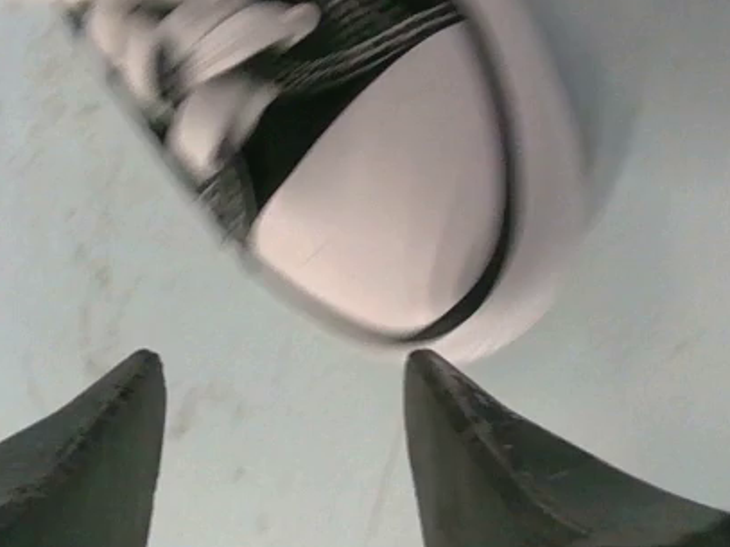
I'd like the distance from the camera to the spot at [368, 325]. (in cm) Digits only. 17.1
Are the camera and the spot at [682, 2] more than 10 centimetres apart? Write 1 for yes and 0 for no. 1
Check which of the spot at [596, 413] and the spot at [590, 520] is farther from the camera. spot at [596, 413]
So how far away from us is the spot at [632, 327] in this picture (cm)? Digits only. 18.4
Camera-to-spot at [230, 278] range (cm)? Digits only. 23.4
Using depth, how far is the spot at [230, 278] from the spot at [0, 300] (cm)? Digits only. 11.3
